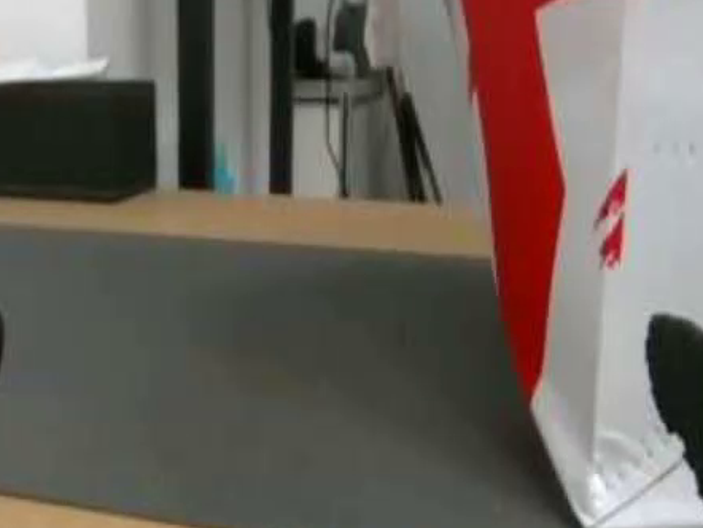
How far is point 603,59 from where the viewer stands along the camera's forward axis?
263 mm

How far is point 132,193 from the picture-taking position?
86.0 cm

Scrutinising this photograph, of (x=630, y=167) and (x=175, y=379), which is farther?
(x=175, y=379)

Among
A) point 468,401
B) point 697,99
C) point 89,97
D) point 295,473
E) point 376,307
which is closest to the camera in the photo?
point 697,99

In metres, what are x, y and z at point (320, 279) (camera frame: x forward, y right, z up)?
(0.556, -0.023, -0.009)

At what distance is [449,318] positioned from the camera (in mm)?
490

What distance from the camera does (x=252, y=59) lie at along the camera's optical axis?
1.58m

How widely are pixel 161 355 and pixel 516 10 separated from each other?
0.752 ft

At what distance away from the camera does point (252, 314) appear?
48.1cm

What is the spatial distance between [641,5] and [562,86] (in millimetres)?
30

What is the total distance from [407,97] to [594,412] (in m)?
2.77

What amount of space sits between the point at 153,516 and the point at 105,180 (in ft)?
1.92

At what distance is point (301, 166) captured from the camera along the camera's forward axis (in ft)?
6.70

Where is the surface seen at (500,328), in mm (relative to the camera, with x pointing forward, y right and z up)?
(473, 88, -30)

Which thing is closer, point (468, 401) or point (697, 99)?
point (697, 99)

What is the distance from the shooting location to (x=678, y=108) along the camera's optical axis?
0.848ft

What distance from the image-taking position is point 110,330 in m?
0.45

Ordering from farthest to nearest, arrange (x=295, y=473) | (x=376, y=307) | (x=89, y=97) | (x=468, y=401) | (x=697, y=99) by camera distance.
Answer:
(x=89, y=97) → (x=376, y=307) → (x=468, y=401) → (x=295, y=473) → (x=697, y=99)

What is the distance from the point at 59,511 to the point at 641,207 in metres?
0.22

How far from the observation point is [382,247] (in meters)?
0.65

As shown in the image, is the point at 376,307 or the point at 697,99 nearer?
the point at 697,99

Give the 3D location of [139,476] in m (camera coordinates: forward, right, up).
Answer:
(0.300, -0.085, -0.064)

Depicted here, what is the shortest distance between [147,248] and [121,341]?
20.2 cm
